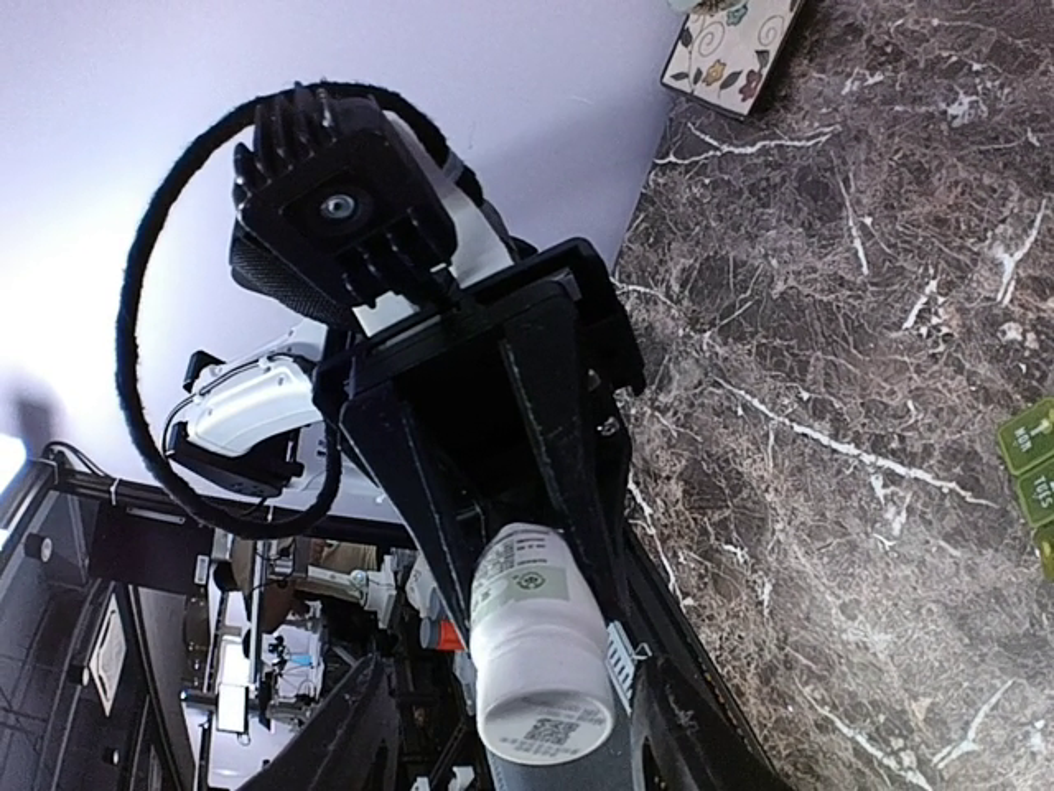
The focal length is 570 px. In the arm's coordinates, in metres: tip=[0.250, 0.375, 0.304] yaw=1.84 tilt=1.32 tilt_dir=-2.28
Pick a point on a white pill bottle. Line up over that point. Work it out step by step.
White pill bottle: at (536, 635)
Going straight down, the gripper lands at: (513, 683)
Offset right in the picture: about 0.000 m
Offset up in the picture: about 0.009 m
Picture right, in the arm's axes = (cos(yaw), sin(yaw)) = (cos(1.84), sin(1.84)) = (-0.266, 0.964)
Picture up, in the arm's axes = (-sin(yaw), cos(yaw)) = (-0.964, -0.266)
Move = offset right * picture right + offset up * picture up = 0.000 * (-0.266, 0.964) + 0.009 * (-0.964, -0.266) = (-0.009, -0.002) m
New position = tip + move = (0.250, 0.375) + (-0.009, -0.002) = (0.241, 0.373) m
Length of the move = sqrt((-0.009)^2 + (-0.002)^2) = 0.009 m
Lined up to begin with (within 0.02 m)? 0.009 < 0.02, so yes
